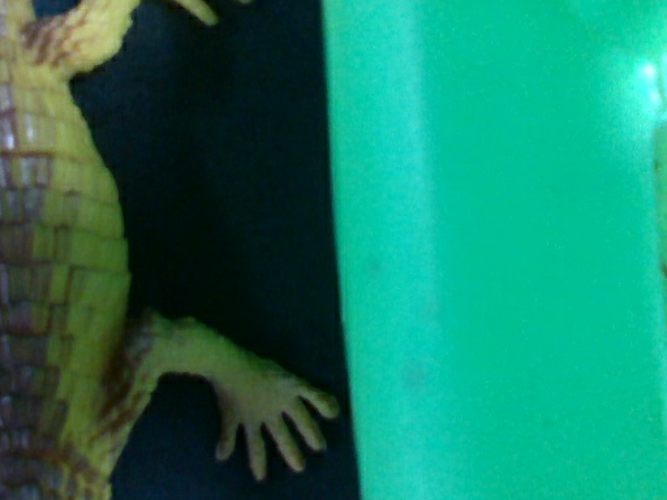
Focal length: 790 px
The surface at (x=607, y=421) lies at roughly 7.1 cm from the camera.
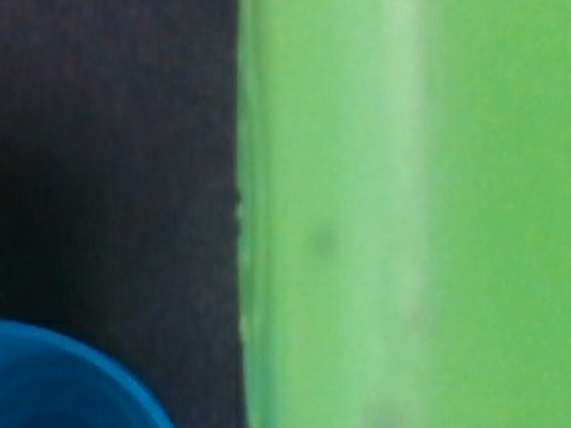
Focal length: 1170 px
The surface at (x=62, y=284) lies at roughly 27.3 cm from the camera.
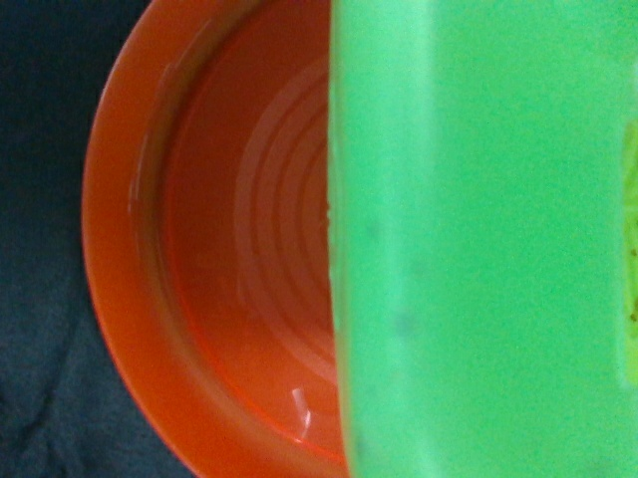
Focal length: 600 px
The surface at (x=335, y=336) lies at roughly 17.4 cm from the camera.
